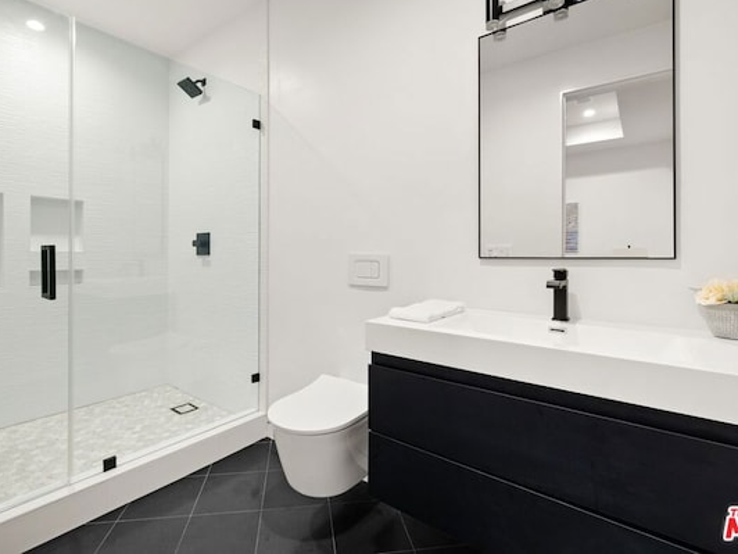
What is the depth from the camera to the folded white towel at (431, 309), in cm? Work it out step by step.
Opposite edges: (391, 318), (460, 302)
True size parallel to the image plane: about 25.8 cm
Size in the image = sqrt((460 - 391)^2 + (318 - 302)^2) = 71 px
Focal length: about 380 px
Distance from the camera = focal length * true size / size in the image = 380 * 25.8 / 71 = 138.1 cm
